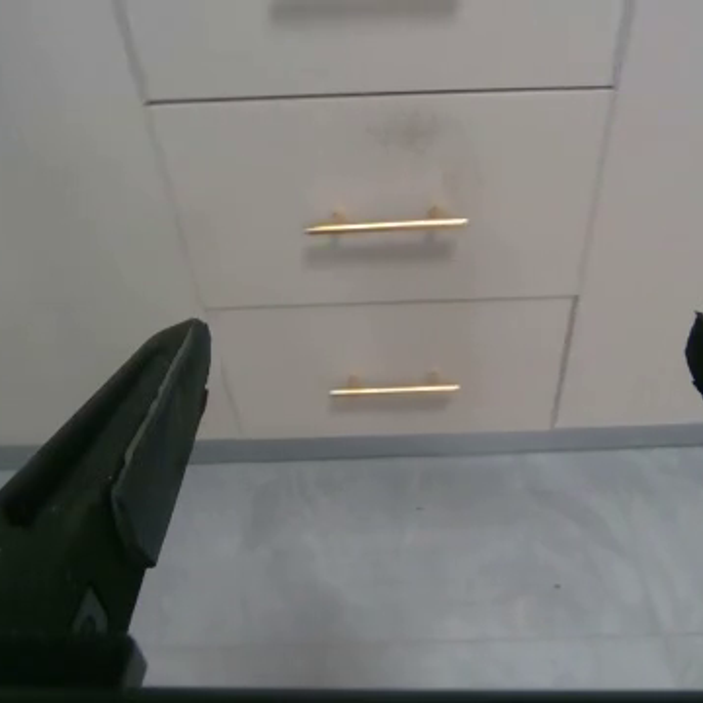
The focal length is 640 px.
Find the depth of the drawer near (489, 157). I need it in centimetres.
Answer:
I'd estimate 58.3 centimetres.
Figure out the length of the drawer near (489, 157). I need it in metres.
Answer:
My estimate is 0.395 metres.
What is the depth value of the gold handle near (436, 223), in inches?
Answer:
Roughly 23.9 inches from the viewpoint.
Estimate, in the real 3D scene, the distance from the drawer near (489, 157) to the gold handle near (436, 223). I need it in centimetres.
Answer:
Roughly 7.7 centimetres in a straight line.
